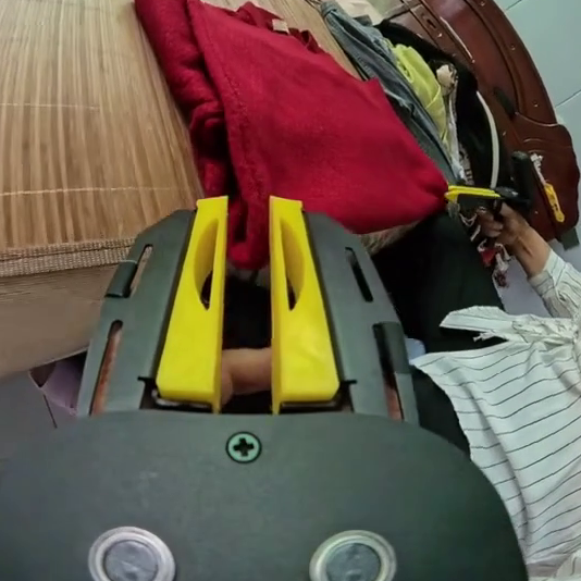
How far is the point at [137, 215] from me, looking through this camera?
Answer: 19.6 cm
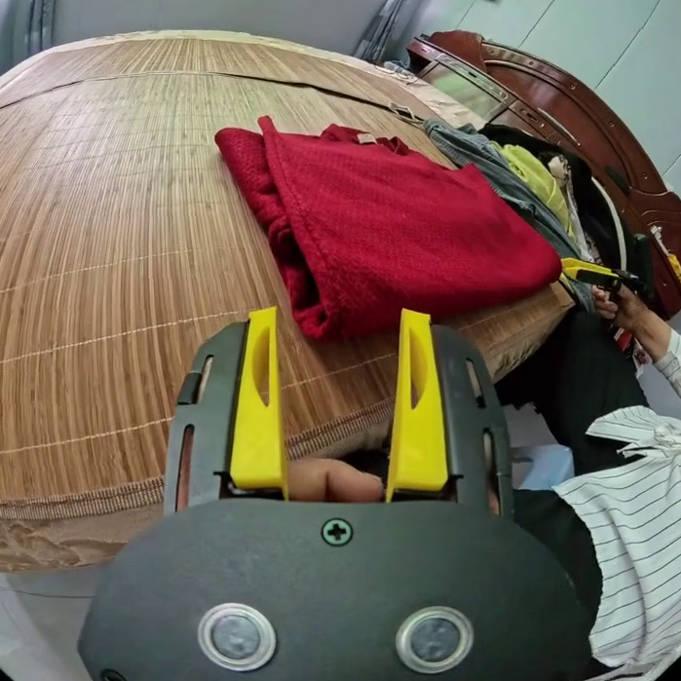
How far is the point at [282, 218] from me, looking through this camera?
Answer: 24.8 cm
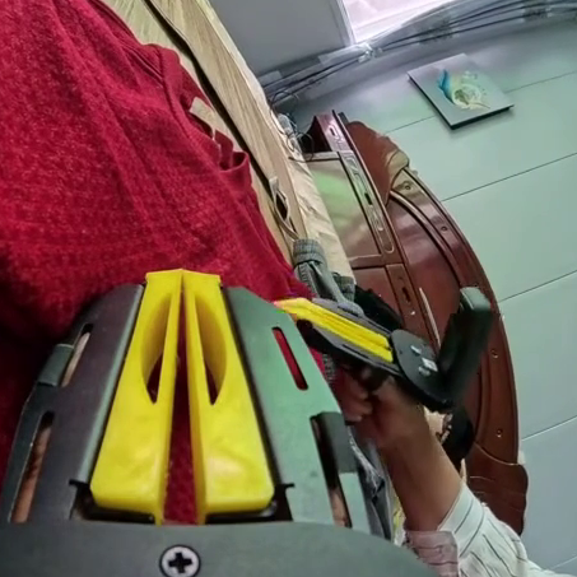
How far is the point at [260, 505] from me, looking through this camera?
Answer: 6.3 cm
